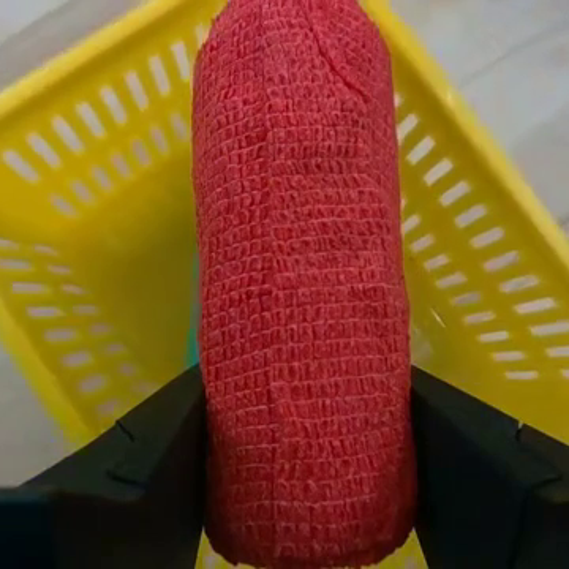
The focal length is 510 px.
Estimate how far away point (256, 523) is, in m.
0.077
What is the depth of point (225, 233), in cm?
8.7
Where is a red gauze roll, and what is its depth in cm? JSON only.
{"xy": [304, 297], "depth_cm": 8.1}
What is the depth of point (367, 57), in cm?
9.1
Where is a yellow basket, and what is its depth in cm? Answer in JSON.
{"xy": [48, 182], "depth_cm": 14.0}
